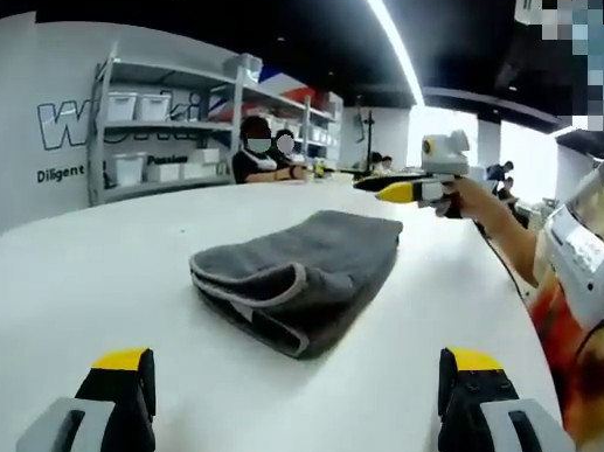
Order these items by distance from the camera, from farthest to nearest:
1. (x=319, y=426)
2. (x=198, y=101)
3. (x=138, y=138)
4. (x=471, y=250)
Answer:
(x=198, y=101) → (x=138, y=138) → (x=471, y=250) → (x=319, y=426)

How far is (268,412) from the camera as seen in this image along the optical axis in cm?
11.6

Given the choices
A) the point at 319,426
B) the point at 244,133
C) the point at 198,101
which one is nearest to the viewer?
the point at 319,426

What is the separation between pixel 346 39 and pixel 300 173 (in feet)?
9.36

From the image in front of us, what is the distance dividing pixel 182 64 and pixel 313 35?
1826 millimetres

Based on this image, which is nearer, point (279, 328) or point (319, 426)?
point (319, 426)

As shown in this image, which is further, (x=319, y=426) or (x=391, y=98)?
(x=391, y=98)

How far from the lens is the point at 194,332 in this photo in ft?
0.60

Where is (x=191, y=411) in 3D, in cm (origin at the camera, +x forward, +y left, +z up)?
(10.6, 6.6, -11.0)

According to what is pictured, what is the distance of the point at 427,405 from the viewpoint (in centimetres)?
11.6

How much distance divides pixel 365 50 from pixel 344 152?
2.91m

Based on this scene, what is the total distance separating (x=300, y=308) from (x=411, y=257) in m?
0.28

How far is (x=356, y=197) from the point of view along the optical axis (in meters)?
1.07

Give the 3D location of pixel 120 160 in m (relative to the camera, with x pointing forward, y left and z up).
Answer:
(1.663, 1.543, 0.596)

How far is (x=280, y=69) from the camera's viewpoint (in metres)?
3.83

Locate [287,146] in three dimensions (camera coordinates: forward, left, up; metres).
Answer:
(2.752, 0.157, 0.915)

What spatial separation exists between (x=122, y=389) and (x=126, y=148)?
2792 mm

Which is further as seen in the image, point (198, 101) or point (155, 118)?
point (198, 101)

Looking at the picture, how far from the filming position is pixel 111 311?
0.18 m

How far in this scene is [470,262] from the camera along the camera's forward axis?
38.3 centimetres

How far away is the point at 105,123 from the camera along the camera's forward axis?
4.344 ft

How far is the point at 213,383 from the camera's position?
133 mm

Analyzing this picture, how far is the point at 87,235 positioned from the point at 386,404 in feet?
1.96
